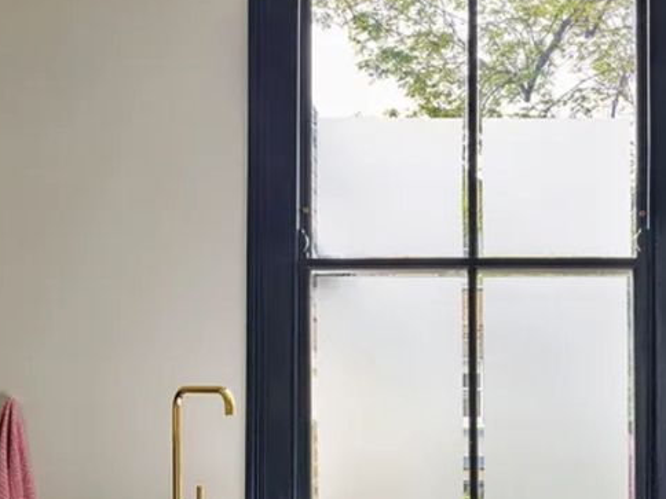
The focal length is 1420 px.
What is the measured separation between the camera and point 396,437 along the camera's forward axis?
413 cm

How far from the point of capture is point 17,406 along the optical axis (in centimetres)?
414

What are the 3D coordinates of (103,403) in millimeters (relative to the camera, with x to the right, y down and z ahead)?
(-648, 440, 4140)

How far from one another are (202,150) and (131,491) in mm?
995

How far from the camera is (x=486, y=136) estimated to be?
416cm

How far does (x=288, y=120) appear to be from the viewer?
13.6ft

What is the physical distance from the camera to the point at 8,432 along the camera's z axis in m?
4.07

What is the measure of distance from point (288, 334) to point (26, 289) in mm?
758

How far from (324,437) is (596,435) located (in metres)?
0.79

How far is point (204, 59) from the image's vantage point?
13.7 feet

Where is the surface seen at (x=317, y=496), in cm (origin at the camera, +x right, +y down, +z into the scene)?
(-4, 72, 414)

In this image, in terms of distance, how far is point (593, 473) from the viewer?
4072mm

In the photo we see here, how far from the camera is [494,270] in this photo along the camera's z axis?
4.13 meters

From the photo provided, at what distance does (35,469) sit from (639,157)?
6.41 ft

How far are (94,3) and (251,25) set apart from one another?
46 centimetres

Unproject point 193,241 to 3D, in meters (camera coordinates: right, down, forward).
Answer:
(-0.40, -0.02, 4.15)

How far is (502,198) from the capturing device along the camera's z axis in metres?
4.15

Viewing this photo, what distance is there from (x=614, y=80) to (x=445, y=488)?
1.29 metres
